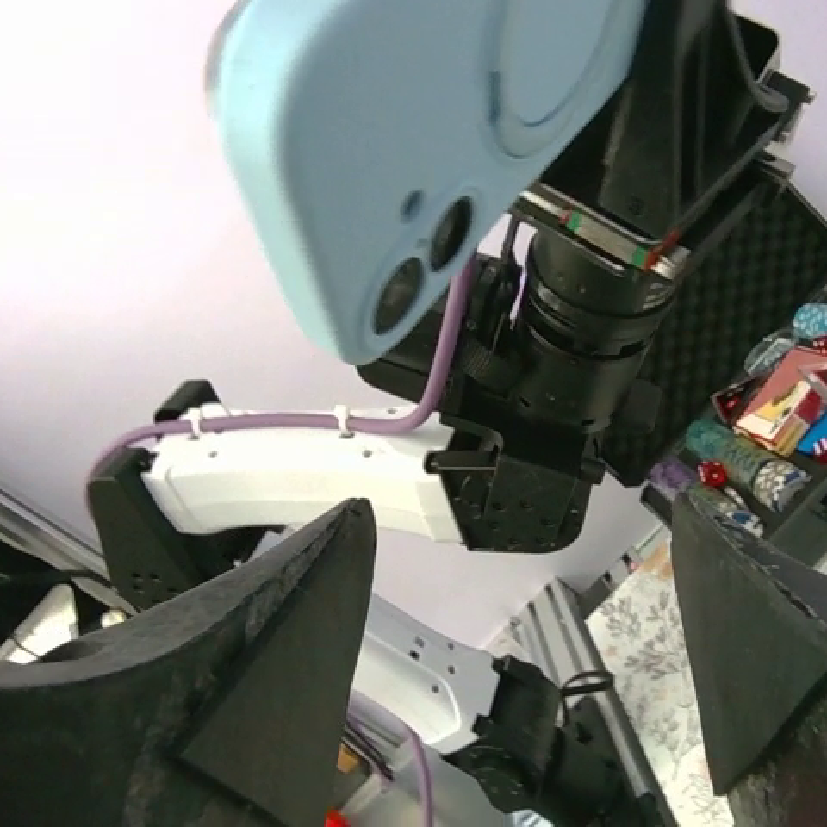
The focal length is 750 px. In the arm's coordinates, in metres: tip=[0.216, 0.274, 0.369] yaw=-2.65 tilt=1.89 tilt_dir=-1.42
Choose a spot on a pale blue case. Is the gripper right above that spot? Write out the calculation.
Pale blue case: pixel (386, 99)
Where the gripper would land: (519, 513)
Offset right in the image: about 0.043 m (measured parallel to the ground, though from here the point appears left of the landing spot)
Offset up in the image: about -0.015 m (measured parallel to the ground, though from here the point appears above the landing spot)
Image right, in the arm's axes = (cos(yaw), sin(yaw)) = (cos(-2.65), sin(-2.65)) = (-0.882, -0.472)
Image up, in the arm's axes = (-sin(yaw), cos(yaw)) = (0.472, -0.882)
Move = offset right * image right + offset up * image up = 0.043 * (-0.882, -0.472) + (-0.015) * (0.472, -0.882) = (-0.045, -0.007) m
Target = tip + move = (0.216, 0.274) + (-0.045, -0.007) = (0.171, 0.267) m
Length of the move = sqrt((-0.045)^2 + (-0.007)^2) = 0.046 m
Lined up (within 0.02 m)? 0.046 >= 0.02, so no
